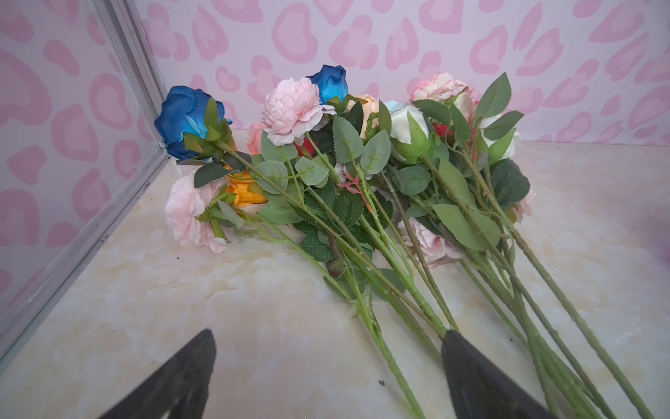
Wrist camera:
1. Is the pink rose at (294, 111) narrower than a width of 0.04 metres? Format: JSON
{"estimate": false}
2. If the pink peony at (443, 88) stays put, which way does the pink rose go to reach it, right or left? Format: JSON
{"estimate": "right"}
